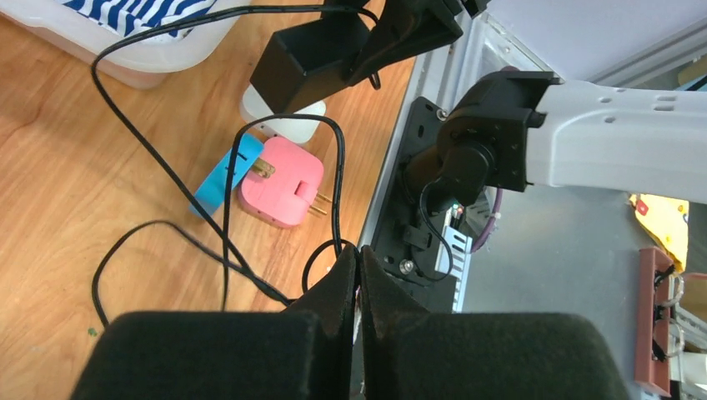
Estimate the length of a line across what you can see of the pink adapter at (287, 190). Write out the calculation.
Actual size ≈ 6.7 cm
Opposite edges: (269, 222), (310, 153)
Size in the image = √((310 − 269)² + (222 − 153)²) = 80 px
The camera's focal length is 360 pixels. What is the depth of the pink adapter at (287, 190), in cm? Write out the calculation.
Distance from the camera = focal length × actual size / size in the image = 360 × 6.7 / 80 = 30.1 cm
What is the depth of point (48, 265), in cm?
21.9
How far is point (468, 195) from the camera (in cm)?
28.4
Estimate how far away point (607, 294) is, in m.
0.505
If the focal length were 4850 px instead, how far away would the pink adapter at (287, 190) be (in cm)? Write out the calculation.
Distance from the camera = focal length × actual size / size in the image = 4850 × 6.7 / 80 = 406.2 cm
